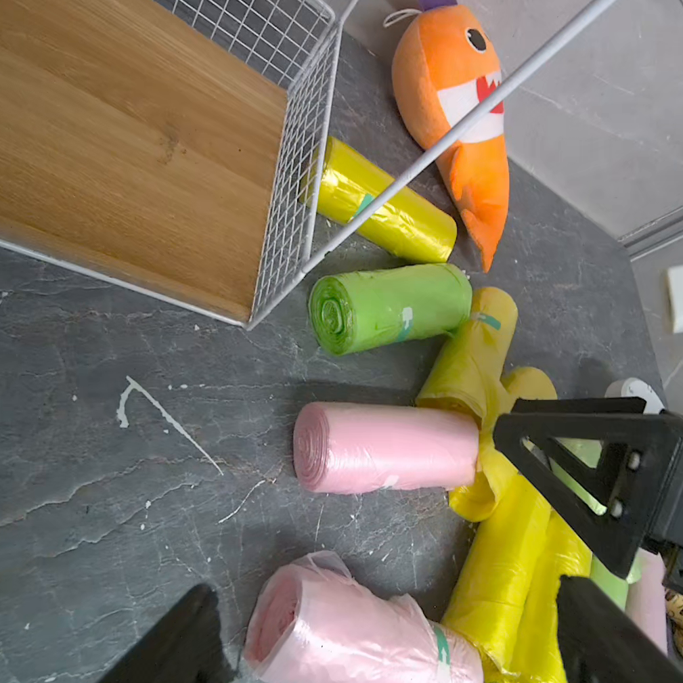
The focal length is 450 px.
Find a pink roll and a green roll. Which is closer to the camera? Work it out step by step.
Pink roll: at (340, 645), depth ≈ 21.9 cm
Green roll: at (372, 309), depth ≈ 30.2 cm
Depths: 21.9 < 30.2
Closer to the camera: pink roll
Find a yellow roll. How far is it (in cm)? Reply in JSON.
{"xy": [408, 227], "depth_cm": 37.2}
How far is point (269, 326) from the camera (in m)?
0.302
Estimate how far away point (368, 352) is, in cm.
35.1
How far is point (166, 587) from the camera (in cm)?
22.0
